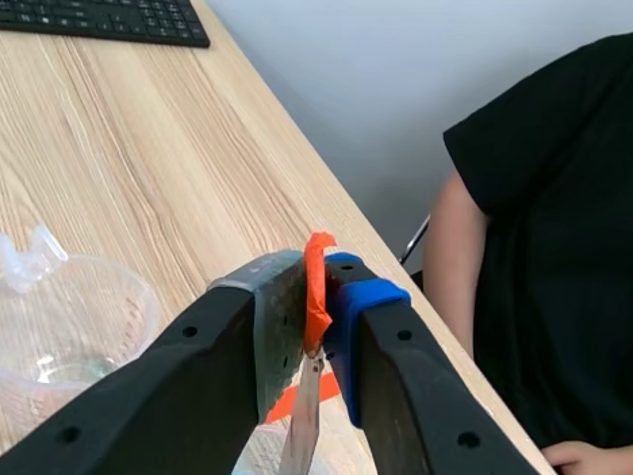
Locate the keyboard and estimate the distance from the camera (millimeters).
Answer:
(60,0), 666 millimeters

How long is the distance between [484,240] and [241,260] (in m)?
0.366

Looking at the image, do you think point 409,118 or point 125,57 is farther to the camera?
point 409,118

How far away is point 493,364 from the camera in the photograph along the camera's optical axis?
2.165ft

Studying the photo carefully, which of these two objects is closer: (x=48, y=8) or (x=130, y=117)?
(x=130, y=117)

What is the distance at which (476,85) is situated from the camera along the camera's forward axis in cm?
83.8

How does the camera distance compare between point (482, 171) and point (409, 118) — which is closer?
point (482, 171)

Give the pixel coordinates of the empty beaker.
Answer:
(60,330)

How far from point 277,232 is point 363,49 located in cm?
43.0

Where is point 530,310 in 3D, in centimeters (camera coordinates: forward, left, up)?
(62.6, -26.3, -9.0)

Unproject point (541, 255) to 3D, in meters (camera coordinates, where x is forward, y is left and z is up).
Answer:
(0.622, -0.274, -0.021)

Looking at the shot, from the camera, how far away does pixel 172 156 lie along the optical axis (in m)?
0.563

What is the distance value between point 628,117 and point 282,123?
404mm

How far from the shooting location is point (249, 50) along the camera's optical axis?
87.2cm

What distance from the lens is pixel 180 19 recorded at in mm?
736

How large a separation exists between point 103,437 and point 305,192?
538 millimetres

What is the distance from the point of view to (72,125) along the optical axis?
545mm

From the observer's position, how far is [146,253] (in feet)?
1.526

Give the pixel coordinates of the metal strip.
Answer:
[302,433]

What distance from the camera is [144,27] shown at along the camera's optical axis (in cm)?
69.4
